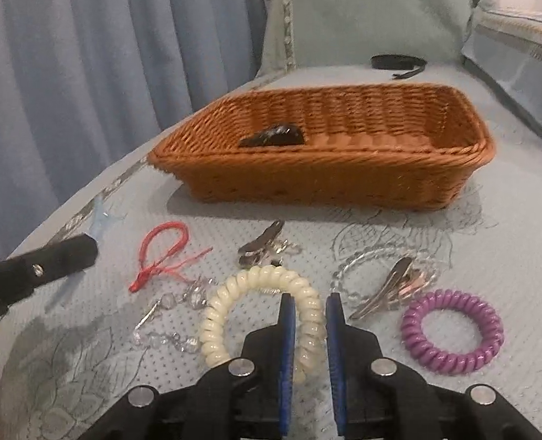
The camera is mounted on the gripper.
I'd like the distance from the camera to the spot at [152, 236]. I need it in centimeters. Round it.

approx. 28 cm

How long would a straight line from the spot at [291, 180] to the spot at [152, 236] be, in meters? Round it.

approx. 0.14 m

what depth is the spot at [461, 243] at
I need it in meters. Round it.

approx. 0.20 m

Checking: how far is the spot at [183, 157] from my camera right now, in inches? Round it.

approx. 10 in

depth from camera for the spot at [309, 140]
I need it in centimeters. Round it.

approx. 36 cm

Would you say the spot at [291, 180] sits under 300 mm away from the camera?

yes

